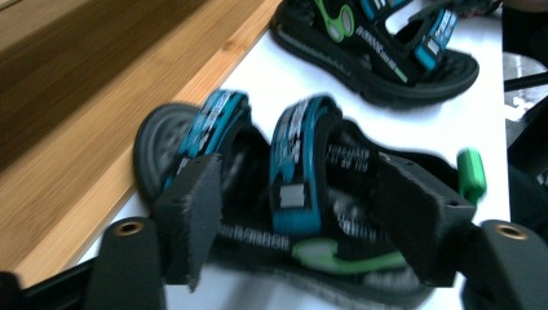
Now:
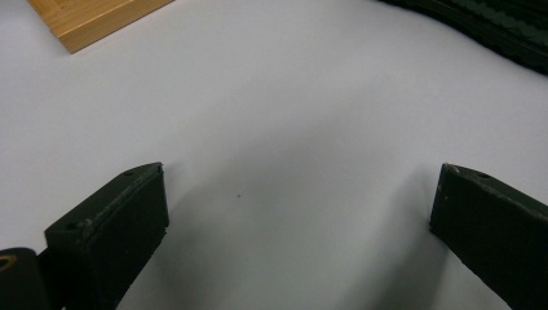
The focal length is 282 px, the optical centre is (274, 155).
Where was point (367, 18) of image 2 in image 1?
[222, 288]
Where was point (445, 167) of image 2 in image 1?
on the gripper
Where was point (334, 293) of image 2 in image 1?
out of view
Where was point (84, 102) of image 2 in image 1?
out of view
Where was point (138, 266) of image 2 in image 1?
on the gripper
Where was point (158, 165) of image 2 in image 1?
on the gripper
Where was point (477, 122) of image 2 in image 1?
out of view
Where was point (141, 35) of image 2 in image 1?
out of view
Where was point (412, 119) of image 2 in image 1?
out of view
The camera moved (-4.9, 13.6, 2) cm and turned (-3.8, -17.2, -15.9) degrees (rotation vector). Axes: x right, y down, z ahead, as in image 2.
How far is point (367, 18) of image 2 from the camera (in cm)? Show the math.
In image 1: (222, 288)
Lens distortion: small
Corrected for the turn = (222, 288) rotated by (3.8, 17.2, 15.9) degrees = (276, 256)
Parallax in y = 256 − 18 = 238 px
Pixels from centre = 256 − 155 = 101 px
Depth = (focal length × move down − pixels from centre × move ahead) / parallax = (282 × 13.6 − 101 × 2) / 238 = (3835.2 − 202) / 238 = 3633.2 / 238 = 15.3 cm
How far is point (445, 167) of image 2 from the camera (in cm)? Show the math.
In image 1: it moves with the camera, so can't triangulate
Estimated depth ≈ 8.1 cm
